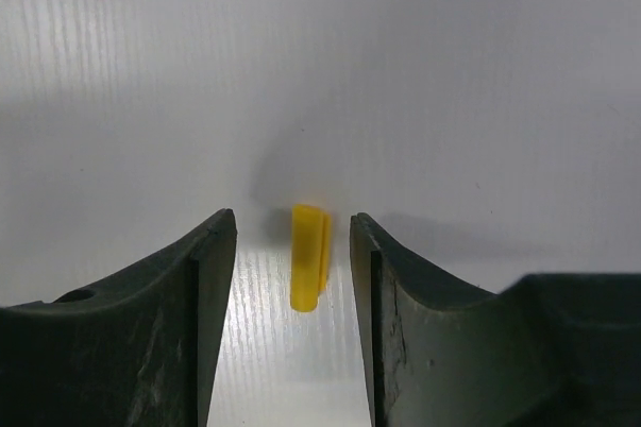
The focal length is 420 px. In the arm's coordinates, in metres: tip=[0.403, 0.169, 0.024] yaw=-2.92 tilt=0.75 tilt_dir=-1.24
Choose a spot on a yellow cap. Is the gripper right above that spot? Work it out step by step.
Yellow cap: at (309, 255)
Going straight down, the gripper lands at: (303, 210)
Offset right in the picture ≈ 0.002 m
Offset up in the picture ≈ -0.017 m
Picture right, in the arm's axes = (cos(yaw), sin(yaw)) = (cos(-2.92), sin(-2.92)) = (-0.976, -0.220)
Picture up, in the arm's axes = (-sin(yaw), cos(yaw)) = (0.220, -0.976)
Move = offset right × picture right + offset up × picture up = 0.002 × (-0.976, -0.220) + (-0.017) × (0.220, -0.976) = (-0.006, 0.016) m
Goal = tip + move = (0.403, 0.169) + (-0.006, 0.016) = (0.397, 0.185) m
Distance to move = √((-0.006)² + 0.016²) = 0.017 m
Lined up (within 0.02 m)? 0.017 < 0.02, so yes
